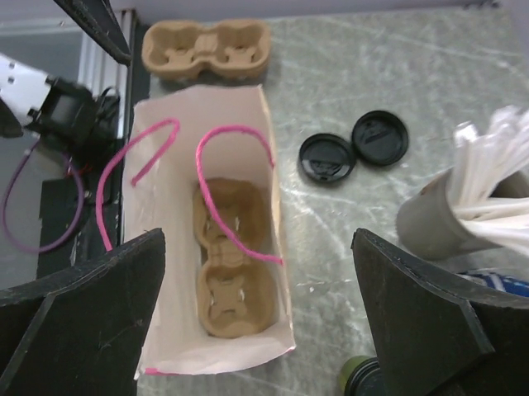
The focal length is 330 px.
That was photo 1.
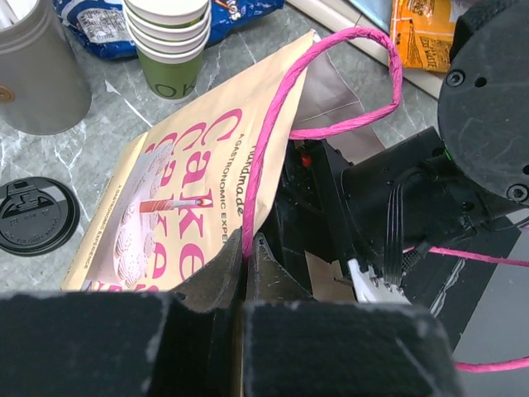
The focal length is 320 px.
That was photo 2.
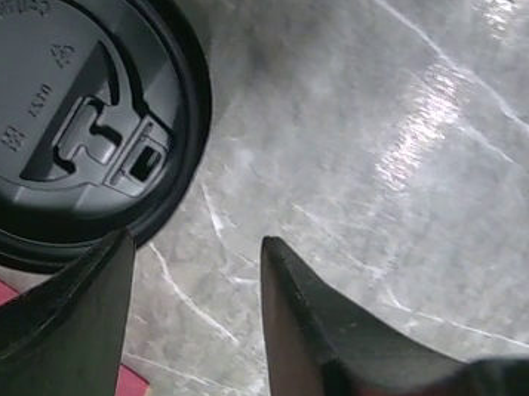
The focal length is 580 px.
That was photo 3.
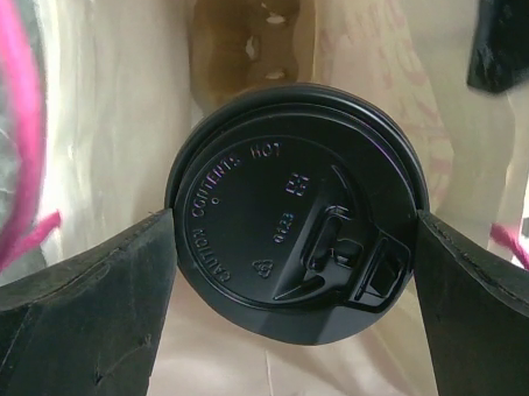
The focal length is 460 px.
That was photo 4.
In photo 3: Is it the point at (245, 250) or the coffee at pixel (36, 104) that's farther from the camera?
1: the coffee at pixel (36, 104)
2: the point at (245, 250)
2
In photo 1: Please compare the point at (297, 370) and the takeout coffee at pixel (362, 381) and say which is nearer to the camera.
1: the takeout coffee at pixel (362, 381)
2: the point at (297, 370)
1
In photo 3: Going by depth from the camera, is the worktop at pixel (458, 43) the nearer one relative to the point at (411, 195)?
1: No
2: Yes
2
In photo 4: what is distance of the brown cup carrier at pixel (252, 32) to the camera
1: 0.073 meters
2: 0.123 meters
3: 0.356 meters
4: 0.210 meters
3
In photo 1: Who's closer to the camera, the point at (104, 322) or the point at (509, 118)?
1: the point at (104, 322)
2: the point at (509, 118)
1
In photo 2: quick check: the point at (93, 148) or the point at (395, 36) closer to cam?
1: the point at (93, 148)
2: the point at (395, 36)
1
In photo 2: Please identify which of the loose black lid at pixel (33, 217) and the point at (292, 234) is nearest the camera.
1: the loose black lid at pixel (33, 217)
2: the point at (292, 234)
2
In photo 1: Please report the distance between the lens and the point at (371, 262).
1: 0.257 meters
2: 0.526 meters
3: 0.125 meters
3
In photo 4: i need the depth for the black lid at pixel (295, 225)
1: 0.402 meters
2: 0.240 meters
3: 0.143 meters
3
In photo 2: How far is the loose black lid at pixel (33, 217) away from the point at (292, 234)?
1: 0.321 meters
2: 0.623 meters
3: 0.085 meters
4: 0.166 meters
1
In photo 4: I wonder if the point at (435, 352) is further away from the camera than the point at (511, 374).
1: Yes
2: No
1
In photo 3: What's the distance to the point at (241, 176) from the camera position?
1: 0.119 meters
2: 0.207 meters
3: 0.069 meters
2
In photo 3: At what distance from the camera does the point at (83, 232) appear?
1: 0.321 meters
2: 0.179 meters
2
